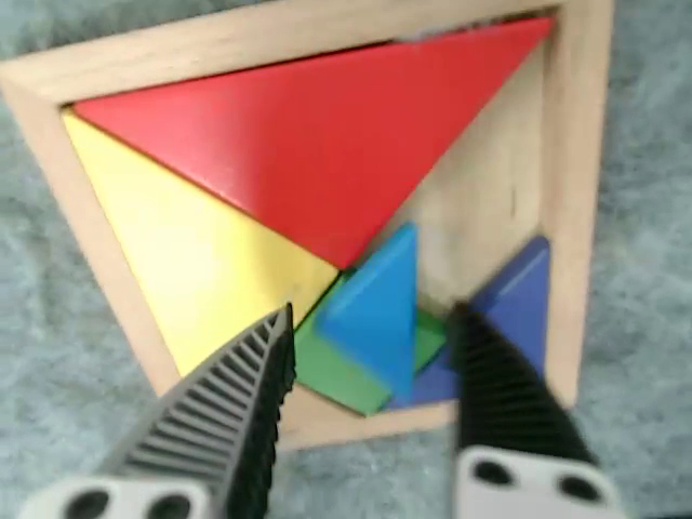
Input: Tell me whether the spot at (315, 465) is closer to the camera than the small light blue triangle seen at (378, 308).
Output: no
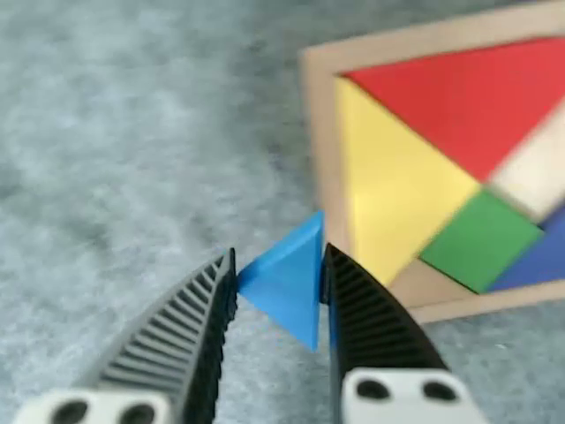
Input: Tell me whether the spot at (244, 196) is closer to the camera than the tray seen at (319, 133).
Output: no
